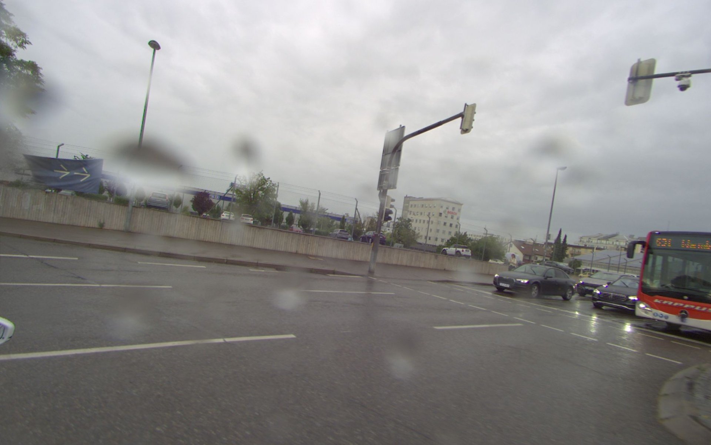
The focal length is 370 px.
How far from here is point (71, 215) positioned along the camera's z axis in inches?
621

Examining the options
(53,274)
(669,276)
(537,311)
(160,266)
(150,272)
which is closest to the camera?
(53,274)

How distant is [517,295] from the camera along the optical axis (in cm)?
1626

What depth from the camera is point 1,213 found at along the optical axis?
15.5 m

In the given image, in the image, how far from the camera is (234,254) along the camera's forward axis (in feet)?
45.5

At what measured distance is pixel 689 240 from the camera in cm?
1063

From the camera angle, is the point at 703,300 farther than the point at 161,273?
Yes

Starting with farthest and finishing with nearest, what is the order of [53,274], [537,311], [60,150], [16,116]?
[16,116] → [60,150] → [537,311] → [53,274]

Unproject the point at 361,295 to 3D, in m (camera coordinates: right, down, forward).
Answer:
(0.11, 1.56, 9.42)

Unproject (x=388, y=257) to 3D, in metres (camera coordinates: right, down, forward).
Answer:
(1.65, 1.26, 19.47)

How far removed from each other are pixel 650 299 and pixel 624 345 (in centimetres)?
462

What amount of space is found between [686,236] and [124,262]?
15.6m

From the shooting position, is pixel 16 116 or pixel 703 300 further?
pixel 16 116

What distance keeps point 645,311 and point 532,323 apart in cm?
498

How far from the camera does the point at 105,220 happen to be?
15906 mm

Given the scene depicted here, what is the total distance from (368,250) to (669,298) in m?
11.8

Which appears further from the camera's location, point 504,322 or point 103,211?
point 103,211

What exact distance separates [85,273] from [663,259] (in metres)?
16.6

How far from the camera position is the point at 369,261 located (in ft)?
61.8

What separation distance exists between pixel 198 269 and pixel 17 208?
1180 centimetres

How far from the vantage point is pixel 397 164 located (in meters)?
15.9

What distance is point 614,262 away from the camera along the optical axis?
102 feet

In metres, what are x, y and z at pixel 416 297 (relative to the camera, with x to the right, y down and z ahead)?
(1.75, 1.82, 10.72)
